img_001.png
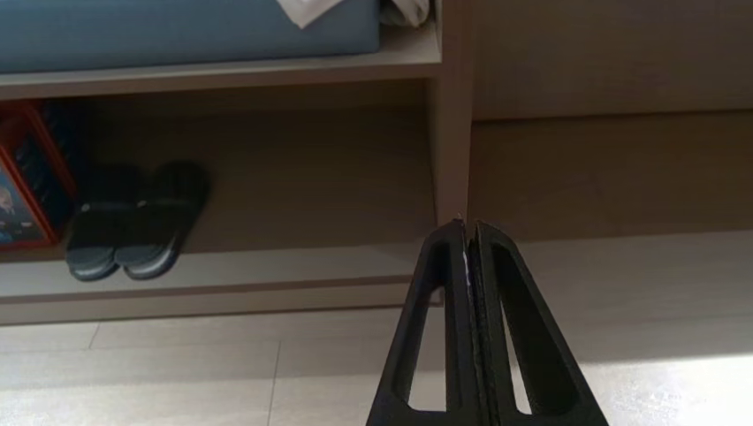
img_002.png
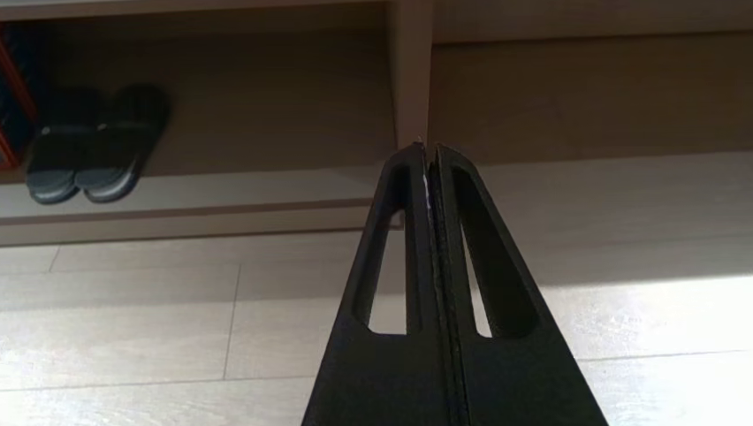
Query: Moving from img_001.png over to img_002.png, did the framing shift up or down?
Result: Down
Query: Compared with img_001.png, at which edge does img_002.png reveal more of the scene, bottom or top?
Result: Bottom
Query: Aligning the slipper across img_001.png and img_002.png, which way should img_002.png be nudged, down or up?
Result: Down
